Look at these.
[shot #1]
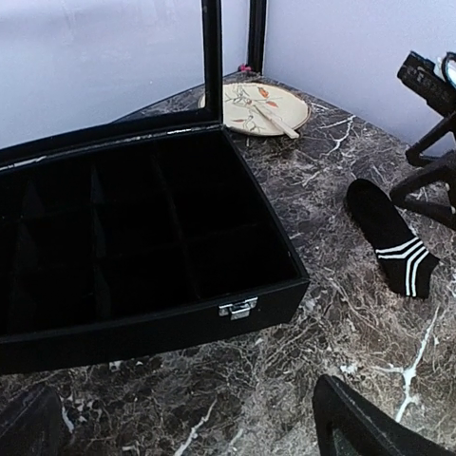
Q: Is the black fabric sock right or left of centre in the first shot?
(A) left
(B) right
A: B
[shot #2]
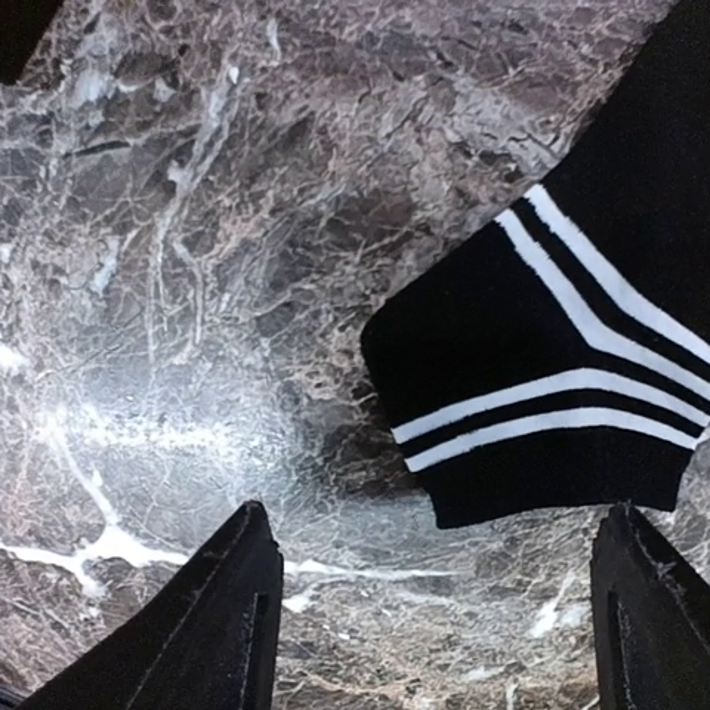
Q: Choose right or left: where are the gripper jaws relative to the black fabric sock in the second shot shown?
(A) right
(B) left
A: B
